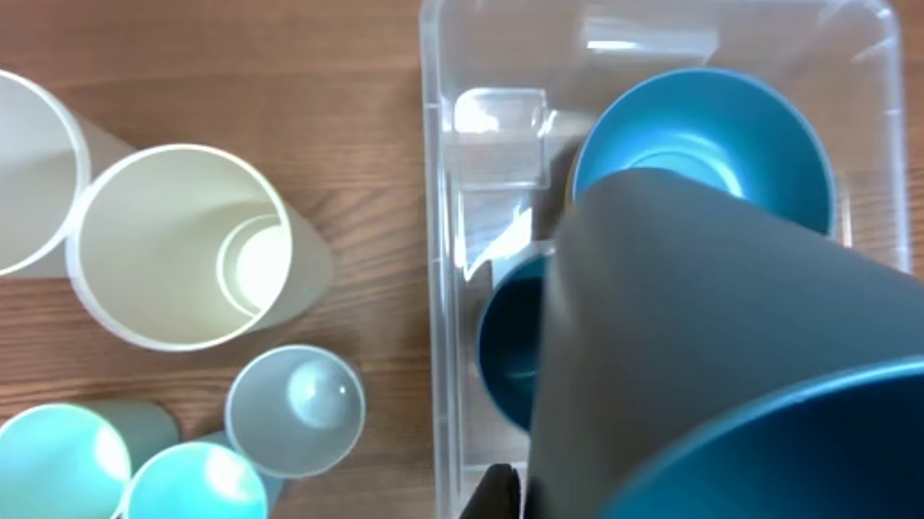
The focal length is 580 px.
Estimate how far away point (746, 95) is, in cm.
37.3
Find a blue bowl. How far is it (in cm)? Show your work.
Location: (700, 123)
Endpoints: (594, 126), (827, 158)
Apparent size = √((827 - 594)² + (158 - 126)²) = 235 px
Real size ≈ 15.2 cm
Depth = focal length · real size / apparent size = 580 · 15.2 / 235 = 37.5 cm
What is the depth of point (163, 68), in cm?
40.9
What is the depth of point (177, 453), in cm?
32.5
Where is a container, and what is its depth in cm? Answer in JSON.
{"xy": [541, 41], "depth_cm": 36.4}
